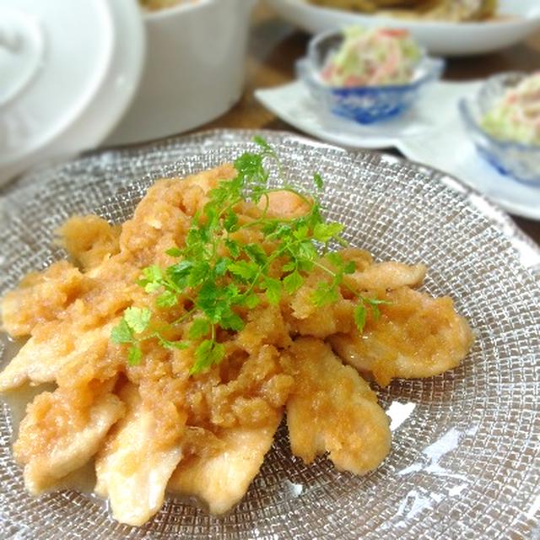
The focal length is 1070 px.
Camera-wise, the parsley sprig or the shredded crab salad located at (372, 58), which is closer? The parsley sprig.
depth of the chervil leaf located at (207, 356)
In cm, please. 40.3 cm.
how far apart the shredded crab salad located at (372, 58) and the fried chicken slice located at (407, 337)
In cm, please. 27.2 cm.
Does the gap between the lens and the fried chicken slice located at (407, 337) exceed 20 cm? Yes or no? Yes.
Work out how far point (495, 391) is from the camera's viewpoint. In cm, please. 42.1 cm.
